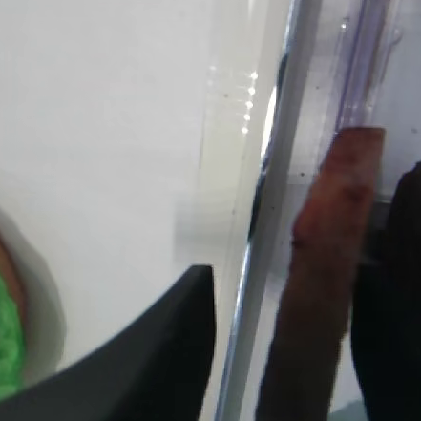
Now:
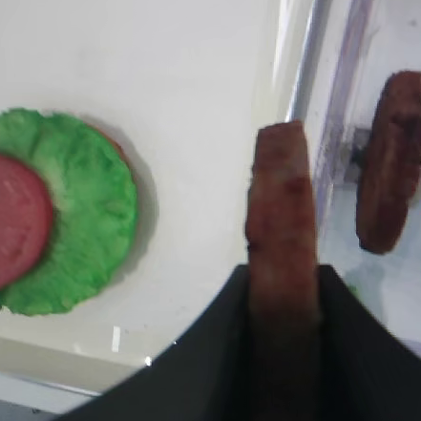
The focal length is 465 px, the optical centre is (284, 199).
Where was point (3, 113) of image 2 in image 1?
out of view
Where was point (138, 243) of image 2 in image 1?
[41, 369]
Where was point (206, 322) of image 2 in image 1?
on the gripper
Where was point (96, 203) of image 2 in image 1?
out of view
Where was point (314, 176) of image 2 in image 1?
hidden
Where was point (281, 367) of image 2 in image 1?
moved
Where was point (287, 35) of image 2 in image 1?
[252, 51]
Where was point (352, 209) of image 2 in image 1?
hidden
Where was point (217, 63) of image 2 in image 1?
[138, 98]
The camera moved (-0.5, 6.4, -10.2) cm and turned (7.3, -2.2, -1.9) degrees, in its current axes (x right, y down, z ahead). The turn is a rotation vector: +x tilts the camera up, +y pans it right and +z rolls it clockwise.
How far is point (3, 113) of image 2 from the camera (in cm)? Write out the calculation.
In image 1: out of view, so can't triangulate
Depth ≈ 26.7 cm
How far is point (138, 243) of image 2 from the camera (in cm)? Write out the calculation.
In image 1: (41, 369)
Lens distortion: small
Corrected for the turn = (41, 369) rotated by (-7.3, 2.2, 1.9) degrees = (44, 427)
Disparity in y = 427 - 243 = 184 px
Pixels from centre = 427 - 199 = 228 px
Depth = (focal length × move down - pixels from centre × move ahead) / disparity = (465 × 6.4 - 228 × (-10.2)) / 184 = (2976 - (-2325.6)) / 184 = 5301.6 / 184 = 28.8 cm
